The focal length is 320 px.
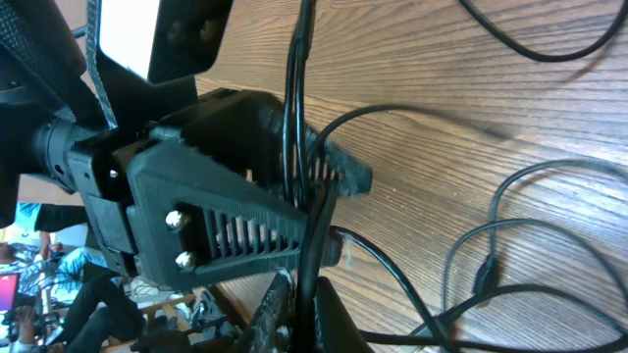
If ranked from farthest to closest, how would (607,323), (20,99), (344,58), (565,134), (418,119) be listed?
(344,58) > (418,119) > (565,134) > (607,323) > (20,99)

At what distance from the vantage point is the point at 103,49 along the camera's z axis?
0.391 ft

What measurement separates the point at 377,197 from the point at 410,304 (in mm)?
114

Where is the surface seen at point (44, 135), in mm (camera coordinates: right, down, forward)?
(-137, -20, 162)

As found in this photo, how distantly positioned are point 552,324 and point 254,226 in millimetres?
248

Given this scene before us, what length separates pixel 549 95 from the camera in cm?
25.1

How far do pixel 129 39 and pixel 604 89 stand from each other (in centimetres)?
29.9

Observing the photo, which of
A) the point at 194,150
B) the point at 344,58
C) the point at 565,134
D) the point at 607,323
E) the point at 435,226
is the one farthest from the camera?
the point at 344,58

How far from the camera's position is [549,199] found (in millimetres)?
243

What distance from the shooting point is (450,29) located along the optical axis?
31.5cm

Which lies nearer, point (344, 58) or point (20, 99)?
point (20, 99)

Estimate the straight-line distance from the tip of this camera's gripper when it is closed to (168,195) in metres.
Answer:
0.060

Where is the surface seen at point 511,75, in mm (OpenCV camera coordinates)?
(172, -85, 271)

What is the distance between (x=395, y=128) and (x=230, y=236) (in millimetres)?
265

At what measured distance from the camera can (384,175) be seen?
352mm

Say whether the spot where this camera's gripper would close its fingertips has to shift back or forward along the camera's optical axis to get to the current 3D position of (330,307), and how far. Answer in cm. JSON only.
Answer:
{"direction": "back", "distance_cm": 2.2}

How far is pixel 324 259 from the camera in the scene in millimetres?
121

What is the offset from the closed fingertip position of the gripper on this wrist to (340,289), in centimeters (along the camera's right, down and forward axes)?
(3.5, 10.2, 28.3)

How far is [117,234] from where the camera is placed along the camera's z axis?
130mm

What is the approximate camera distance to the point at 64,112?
0.527 feet

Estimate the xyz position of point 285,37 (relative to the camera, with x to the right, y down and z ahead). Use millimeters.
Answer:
(-43, -222, 516)

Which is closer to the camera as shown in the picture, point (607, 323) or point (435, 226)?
point (607, 323)

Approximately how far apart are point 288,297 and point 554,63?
28.8 cm

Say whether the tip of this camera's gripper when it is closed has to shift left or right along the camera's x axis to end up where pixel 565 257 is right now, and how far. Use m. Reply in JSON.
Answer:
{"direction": "right", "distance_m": 0.187}

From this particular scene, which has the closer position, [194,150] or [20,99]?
[194,150]

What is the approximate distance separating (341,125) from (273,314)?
352 millimetres

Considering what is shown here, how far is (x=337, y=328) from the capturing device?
63 millimetres
